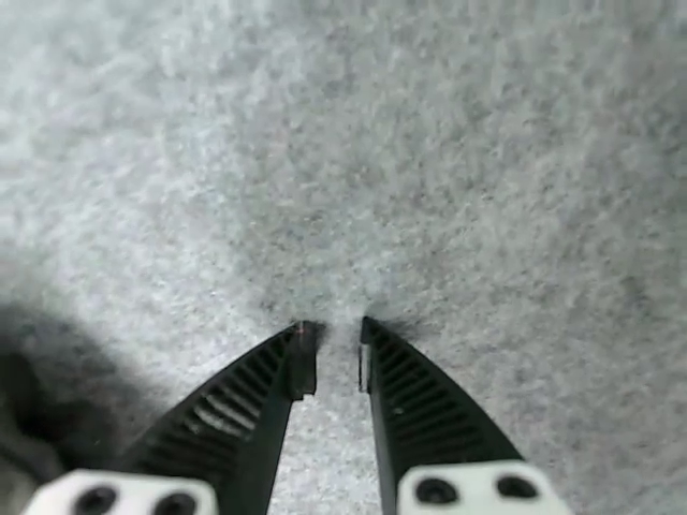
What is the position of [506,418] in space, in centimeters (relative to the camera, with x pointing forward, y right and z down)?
(13.2, 4.7, 4.5)

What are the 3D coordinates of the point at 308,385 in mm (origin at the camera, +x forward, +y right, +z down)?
(116, -6, 32)

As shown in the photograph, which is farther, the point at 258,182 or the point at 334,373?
the point at 334,373

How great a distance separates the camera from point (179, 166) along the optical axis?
102mm

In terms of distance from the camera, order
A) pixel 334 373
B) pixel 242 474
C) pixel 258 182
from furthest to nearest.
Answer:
pixel 334 373 → pixel 258 182 → pixel 242 474

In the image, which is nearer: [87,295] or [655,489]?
[87,295]

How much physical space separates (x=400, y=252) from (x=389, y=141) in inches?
1.00

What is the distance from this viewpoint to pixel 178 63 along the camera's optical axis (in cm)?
9.4

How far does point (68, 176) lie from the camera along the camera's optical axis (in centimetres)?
10.4

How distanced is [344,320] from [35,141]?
0.251ft

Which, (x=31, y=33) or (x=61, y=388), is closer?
(x=31, y=33)

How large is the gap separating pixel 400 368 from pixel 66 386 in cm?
8.7

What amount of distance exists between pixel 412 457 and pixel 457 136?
0.062 m

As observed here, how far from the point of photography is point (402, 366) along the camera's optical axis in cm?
10.3

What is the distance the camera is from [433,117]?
98 mm

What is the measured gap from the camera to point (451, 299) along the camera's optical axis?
0.115 m

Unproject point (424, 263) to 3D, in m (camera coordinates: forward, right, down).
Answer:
(0.111, 0.021, 0.002)

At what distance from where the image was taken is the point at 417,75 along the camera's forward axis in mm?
95

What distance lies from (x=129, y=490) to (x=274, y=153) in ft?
0.213

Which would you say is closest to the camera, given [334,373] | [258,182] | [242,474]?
[242,474]

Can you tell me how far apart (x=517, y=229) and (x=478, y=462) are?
0.051 m

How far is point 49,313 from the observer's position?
11.8 centimetres

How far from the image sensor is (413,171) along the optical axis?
10.2 cm
